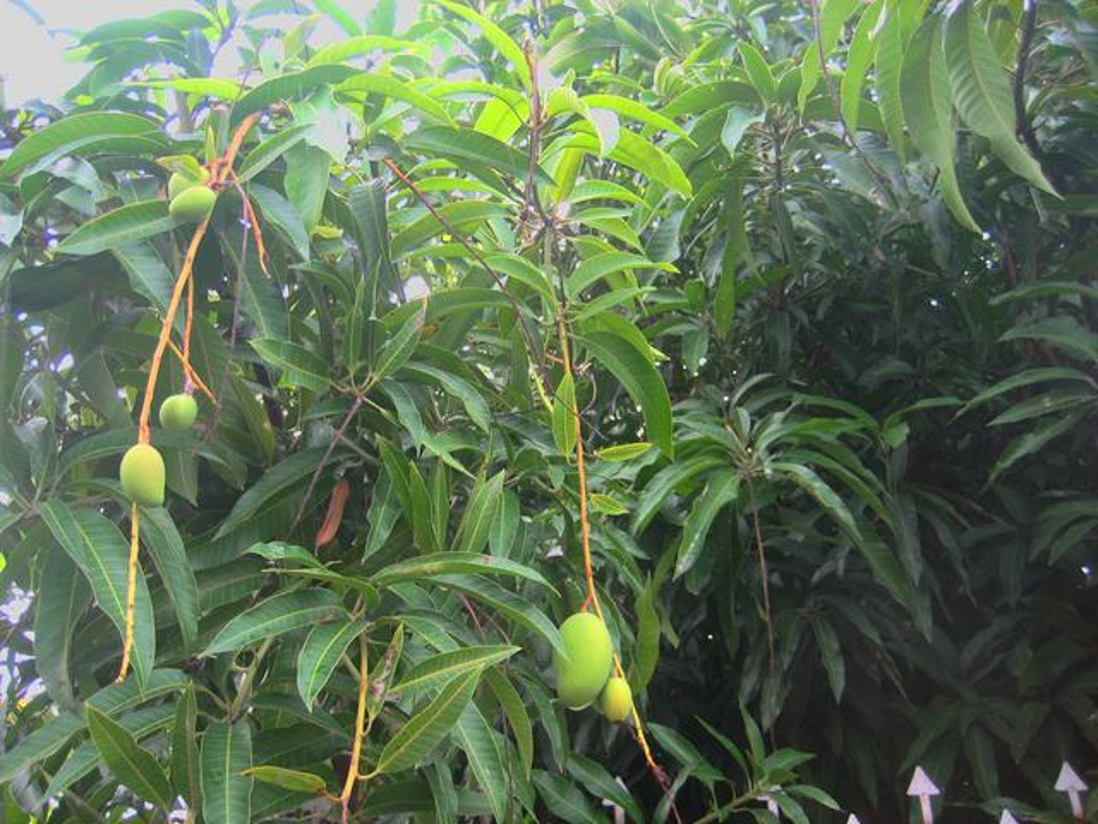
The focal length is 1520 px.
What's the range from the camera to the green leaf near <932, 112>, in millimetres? From the viewpoint of this photo, the green leaf near <932, 112> is 1400 mm away.
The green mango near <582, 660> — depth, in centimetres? The camera sees the green mango near <582, 660> at a depth of 129.6 cm.
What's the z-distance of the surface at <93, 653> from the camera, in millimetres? The range from the camera to the surface at <93, 653> is 1499 mm.
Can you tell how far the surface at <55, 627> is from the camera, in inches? In this image, the depth of the surface at <55, 627> is roughly 53.8 in.
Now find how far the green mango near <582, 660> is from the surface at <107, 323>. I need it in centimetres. Measured point to point, the surface at <107, 323> and the green mango near <582, 660> are 57.7 cm apart.
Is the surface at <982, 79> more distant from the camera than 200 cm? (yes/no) No
